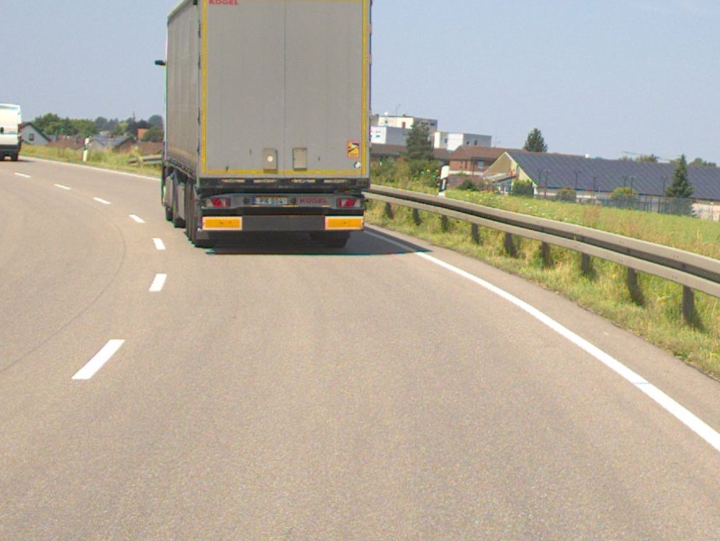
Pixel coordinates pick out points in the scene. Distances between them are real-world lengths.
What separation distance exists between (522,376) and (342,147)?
68.6ft

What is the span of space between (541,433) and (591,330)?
8674mm

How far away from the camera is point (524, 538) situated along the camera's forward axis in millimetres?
11382

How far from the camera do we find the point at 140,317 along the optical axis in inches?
1020

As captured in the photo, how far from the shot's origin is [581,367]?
20.5 metres

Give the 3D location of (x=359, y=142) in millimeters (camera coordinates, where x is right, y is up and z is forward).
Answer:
(-12, 1831, 40370)

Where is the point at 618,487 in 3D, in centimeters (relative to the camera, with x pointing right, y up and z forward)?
(122, -101, 1318)

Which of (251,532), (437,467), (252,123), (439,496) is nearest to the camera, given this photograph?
(251,532)

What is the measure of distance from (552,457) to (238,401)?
3.66 m

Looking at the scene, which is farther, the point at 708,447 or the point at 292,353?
the point at 292,353

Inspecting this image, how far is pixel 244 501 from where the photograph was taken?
12.7m

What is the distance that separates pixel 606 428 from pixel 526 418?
0.72 meters

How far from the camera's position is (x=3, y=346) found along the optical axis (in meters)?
22.3

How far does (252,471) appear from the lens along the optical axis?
1386 cm

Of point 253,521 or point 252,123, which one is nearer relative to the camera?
point 253,521

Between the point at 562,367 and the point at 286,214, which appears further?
the point at 286,214

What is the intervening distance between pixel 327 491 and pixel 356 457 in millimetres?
1328

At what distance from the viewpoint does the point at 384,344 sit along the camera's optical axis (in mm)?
22753

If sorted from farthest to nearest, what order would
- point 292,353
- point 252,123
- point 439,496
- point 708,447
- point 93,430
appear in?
point 252,123, point 292,353, point 93,430, point 708,447, point 439,496

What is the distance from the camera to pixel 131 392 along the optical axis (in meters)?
18.3

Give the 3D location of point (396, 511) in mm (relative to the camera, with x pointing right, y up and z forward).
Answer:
(163, -1045, 12271)

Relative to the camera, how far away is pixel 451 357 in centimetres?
2147

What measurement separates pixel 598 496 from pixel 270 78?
91.1 feet
